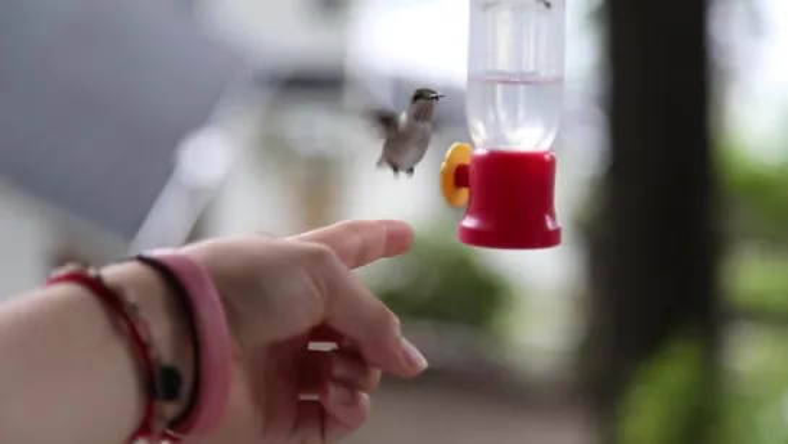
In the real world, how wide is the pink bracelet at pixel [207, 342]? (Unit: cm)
Approximately 1.2 cm
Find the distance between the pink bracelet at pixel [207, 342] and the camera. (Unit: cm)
Approximately 55.4 cm
